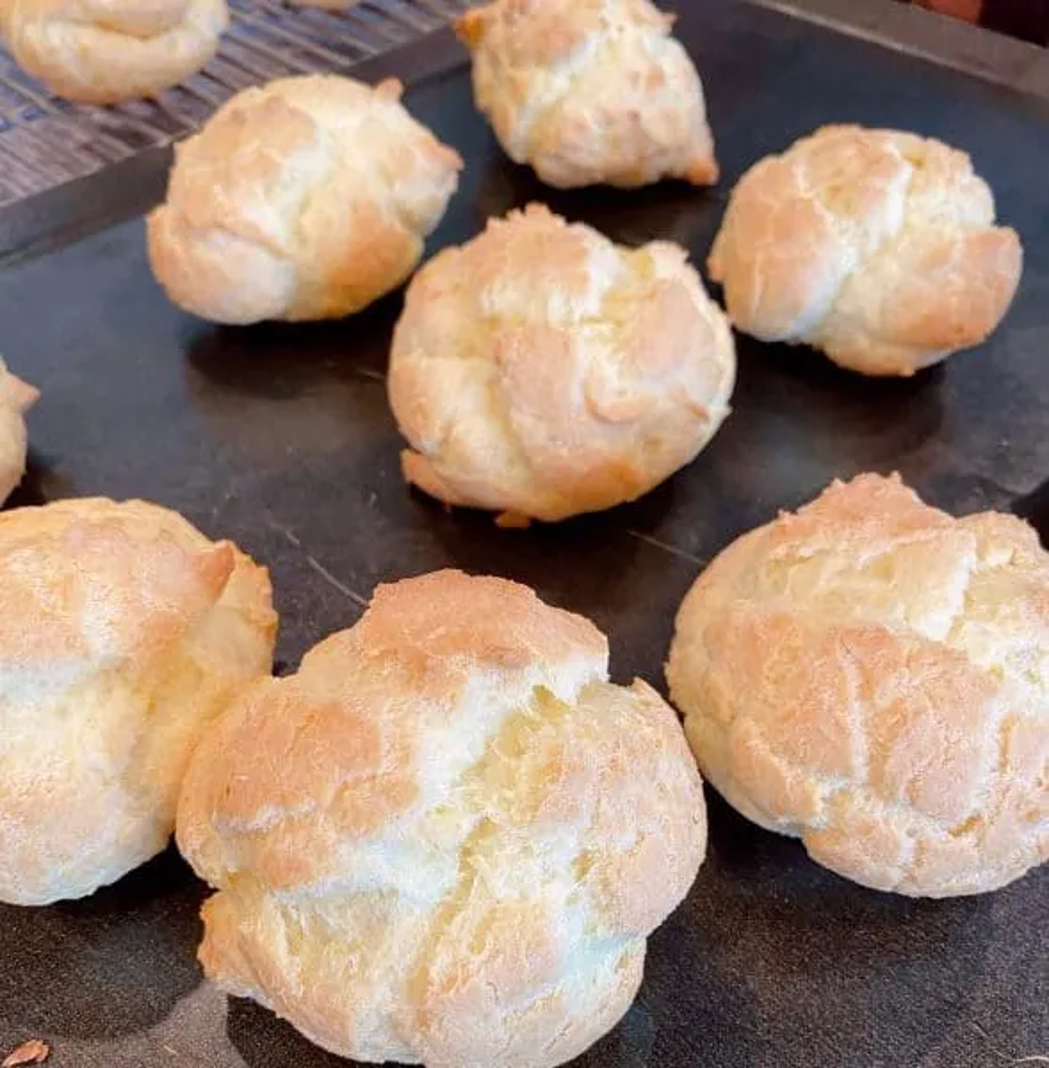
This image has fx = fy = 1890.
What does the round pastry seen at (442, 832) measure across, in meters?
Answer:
0.067 meters
